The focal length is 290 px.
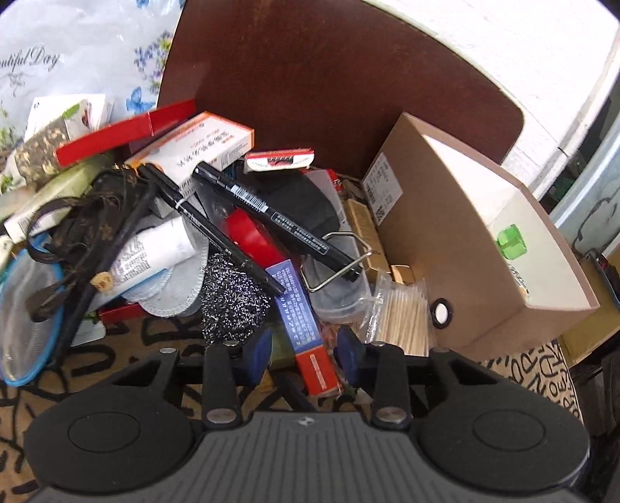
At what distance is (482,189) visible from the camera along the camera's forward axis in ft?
1.324

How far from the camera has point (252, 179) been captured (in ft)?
0.814

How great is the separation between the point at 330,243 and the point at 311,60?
8.47 inches

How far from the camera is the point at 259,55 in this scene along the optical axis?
0.807 feet

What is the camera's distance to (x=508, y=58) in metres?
0.274

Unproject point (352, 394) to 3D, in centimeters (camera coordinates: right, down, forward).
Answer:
(3.6, 10.1, 20.1)

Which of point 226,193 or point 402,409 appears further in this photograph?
point 226,193

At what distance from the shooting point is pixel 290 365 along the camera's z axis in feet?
0.654

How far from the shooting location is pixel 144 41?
0.661ft

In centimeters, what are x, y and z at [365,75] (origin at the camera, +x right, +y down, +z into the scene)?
(6.9, -21.4, 27.4)

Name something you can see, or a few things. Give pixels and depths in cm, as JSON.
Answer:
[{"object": "red-and-blue carton", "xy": [306, 333], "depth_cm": 16.5}]

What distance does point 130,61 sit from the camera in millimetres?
214

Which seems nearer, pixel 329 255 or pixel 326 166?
pixel 329 255

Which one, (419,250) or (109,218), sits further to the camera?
(419,250)

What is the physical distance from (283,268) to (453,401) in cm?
14.1

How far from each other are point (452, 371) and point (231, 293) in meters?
0.136

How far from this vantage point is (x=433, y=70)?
0.877 feet

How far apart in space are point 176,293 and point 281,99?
24.3cm
